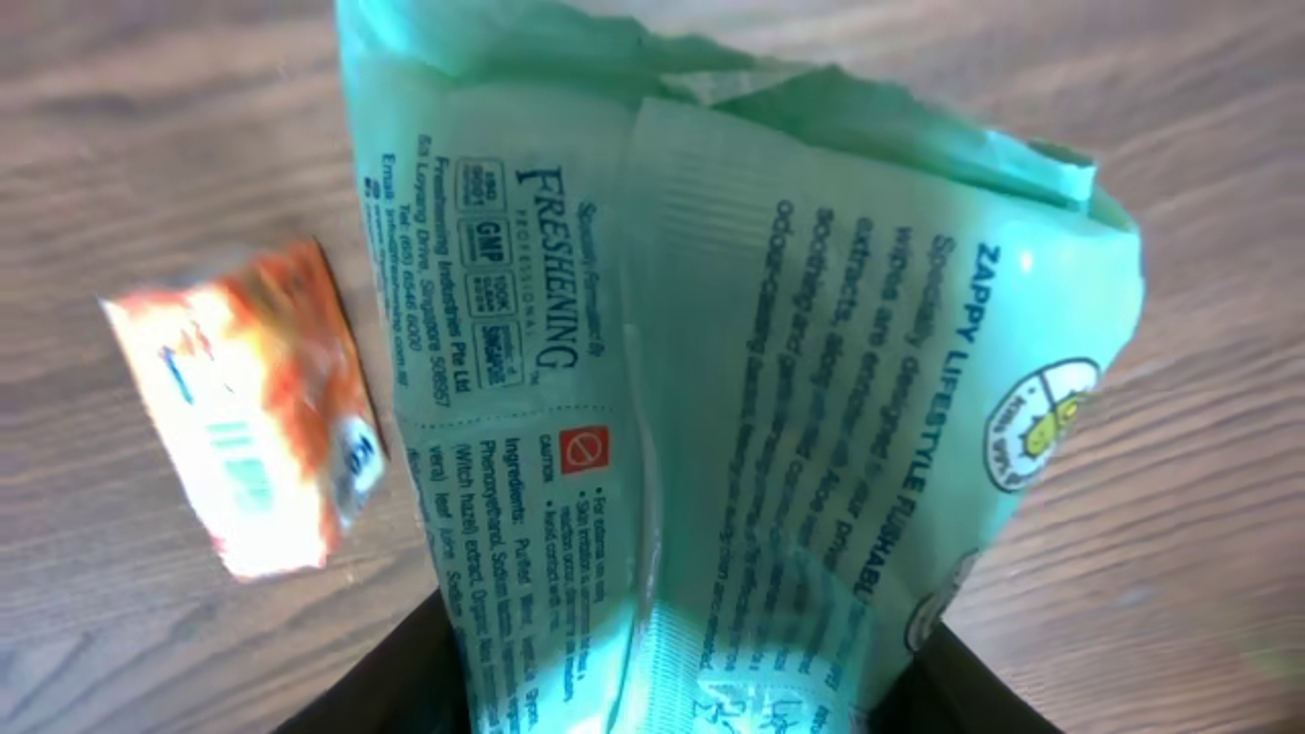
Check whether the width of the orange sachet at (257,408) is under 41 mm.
No
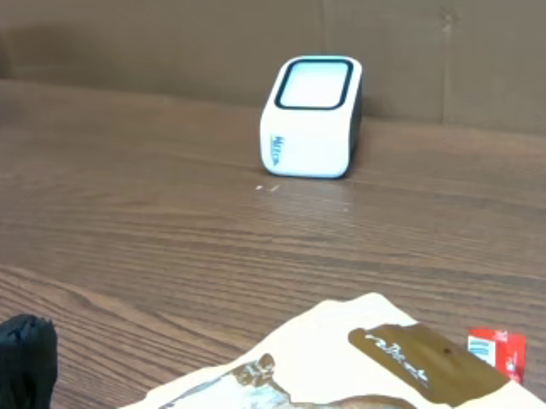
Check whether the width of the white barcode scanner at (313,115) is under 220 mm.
Yes
